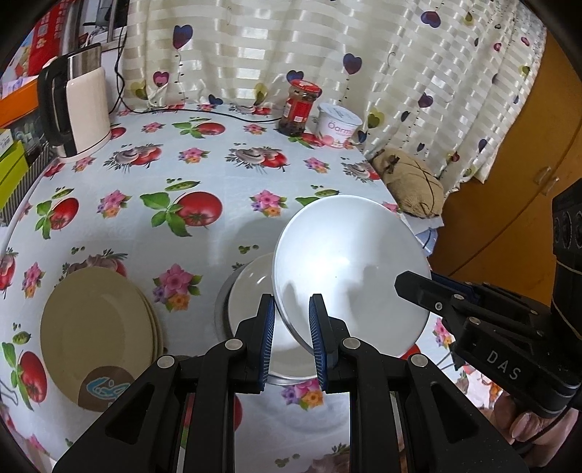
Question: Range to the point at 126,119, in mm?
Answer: 388 mm

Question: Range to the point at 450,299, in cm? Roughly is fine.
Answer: 10 cm

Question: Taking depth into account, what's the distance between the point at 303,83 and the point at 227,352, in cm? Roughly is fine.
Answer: 50 cm

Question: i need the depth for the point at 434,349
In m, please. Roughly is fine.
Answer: 0.26 m

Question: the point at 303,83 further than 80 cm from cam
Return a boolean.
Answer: False

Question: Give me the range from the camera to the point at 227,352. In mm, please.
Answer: 73 mm

